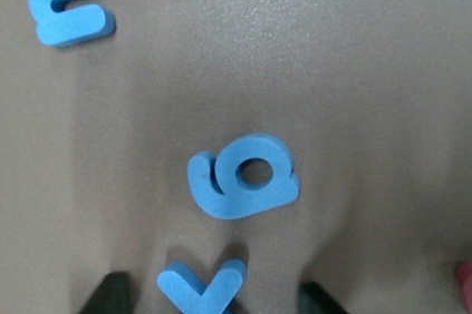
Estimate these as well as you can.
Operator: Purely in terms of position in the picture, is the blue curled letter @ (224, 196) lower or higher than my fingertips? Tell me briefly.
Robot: The blue curled letter @ (224, 196) is higher in the picture.
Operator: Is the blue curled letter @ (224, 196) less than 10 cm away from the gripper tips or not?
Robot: yes
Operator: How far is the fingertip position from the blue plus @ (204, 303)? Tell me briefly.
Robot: The gap from the gripper tips to the blue plus @ (204, 303) is around 24 mm.
